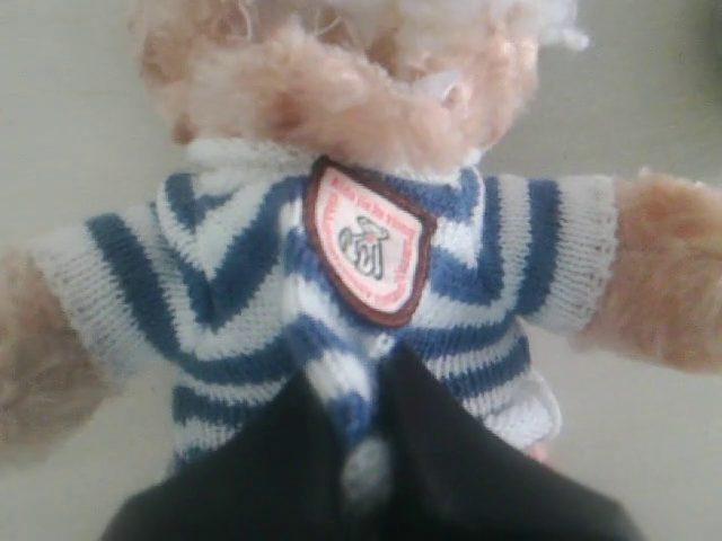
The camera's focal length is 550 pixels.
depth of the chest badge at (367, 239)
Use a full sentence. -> The chest badge at (367, 239) lies at roughly 0.119 metres from the camera.
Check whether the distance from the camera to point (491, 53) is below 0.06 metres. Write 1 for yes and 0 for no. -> 0
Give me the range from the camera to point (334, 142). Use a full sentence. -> In this image, the depth of point (334, 142) is roughly 0.122 metres.
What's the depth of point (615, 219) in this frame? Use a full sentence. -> From where the picture was taken, point (615, 219) is about 0.134 metres away.
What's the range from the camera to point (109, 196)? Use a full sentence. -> The estimated depth of point (109, 196) from the camera is 0.199 metres.
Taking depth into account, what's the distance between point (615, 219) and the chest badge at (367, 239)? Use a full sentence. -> The actual distance between point (615, 219) and the chest badge at (367, 239) is close to 0.062 metres.
